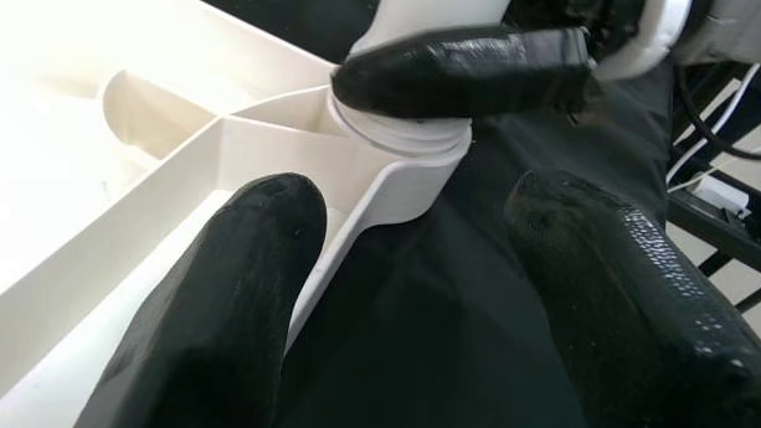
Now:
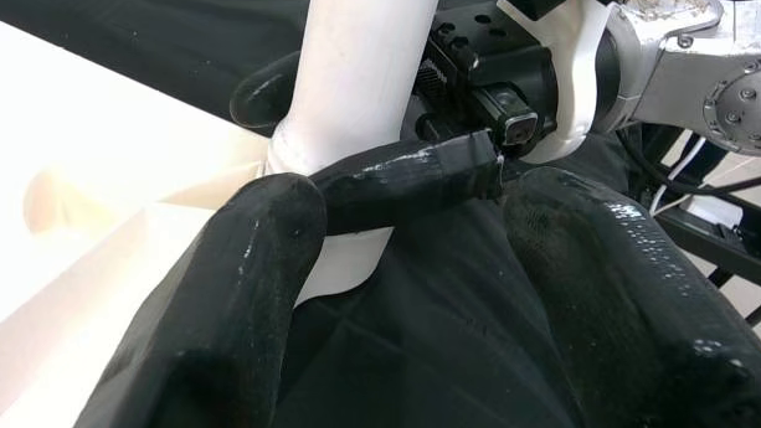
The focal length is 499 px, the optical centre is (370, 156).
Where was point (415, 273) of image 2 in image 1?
[467, 225]
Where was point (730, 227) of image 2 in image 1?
[735, 213]
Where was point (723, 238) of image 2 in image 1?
[727, 222]
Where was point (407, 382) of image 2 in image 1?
[465, 330]
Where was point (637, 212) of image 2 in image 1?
on the gripper
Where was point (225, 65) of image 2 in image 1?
[268, 1]
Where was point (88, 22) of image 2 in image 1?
out of view
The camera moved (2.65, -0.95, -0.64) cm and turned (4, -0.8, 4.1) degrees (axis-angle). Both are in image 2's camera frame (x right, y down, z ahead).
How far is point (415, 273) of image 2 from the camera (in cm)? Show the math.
Match in image 1: (467, 225)
Lens distortion: small
Corrected for the turn = (467, 225) rotated by (-4, 0.8, -4.1) degrees = (481, 254)
Parallax in x = 481 - 415 = 66 px
Pixels from centre = 481 - 370 = 111 px
Depth = (focal length · move right - pixels from centre · move ahead) / parallax = (499 · 2.65 - 111 · (-0.64)) / 66 = (1322.35 - (-71.04)) / 66 = 1393.39 / 66 = 21.1 cm
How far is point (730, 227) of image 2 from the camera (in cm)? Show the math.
Match in image 1: (735, 213)
Lens distortion: small
Corrected for the turn = (735, 213) rotated by (-4, 0.8, -4.1) degrees = (754, 222)
Parallax in x = 754 - 730 = 24 px
Pixels from centre = 754 - 370 = 384 px
Depth = (focal length · move right - pixels from centre · move ahead) / parallax = (499 · 2.65 - 384 · (-0.64)) / 24 = (1322.35 - (-245.76)) / 24 = 1568.11 / 24 = 65.3 cm
